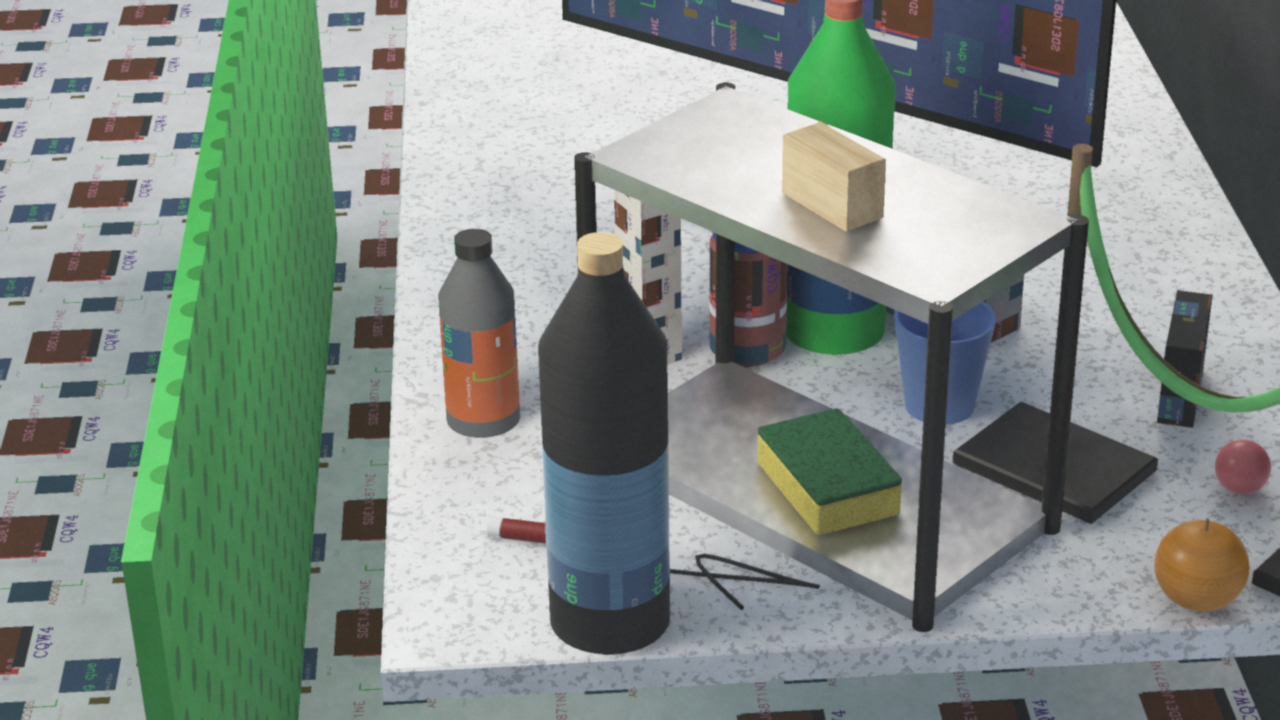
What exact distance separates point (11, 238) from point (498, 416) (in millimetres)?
1766

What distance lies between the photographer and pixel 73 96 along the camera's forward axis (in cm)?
395.5

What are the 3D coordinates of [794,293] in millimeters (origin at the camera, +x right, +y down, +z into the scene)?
(131, -56, 2092)

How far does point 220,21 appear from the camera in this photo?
13.763 ft

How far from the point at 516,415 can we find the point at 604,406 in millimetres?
370

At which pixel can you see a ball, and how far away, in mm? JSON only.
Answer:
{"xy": [1243, 467], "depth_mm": 1892}

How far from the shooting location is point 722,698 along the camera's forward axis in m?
2.66

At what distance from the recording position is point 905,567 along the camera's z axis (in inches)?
71.49

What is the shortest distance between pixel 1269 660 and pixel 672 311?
88.5 cm

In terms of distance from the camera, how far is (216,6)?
13.939 ft

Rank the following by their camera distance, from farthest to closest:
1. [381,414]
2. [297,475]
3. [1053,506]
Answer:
[381,414] > [297,475] > [1053,506]

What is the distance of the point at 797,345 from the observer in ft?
6.94

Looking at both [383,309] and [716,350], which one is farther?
[383,309]

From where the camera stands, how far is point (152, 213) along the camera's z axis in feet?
11.86

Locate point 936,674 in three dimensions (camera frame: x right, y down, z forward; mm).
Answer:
(323, 343, 2692)

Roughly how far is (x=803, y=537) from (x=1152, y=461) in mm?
296

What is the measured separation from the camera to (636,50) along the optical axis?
262.8 cm

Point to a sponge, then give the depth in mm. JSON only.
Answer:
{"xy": [829, 471], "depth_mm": 1864}

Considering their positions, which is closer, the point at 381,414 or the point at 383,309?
the point at 381,414
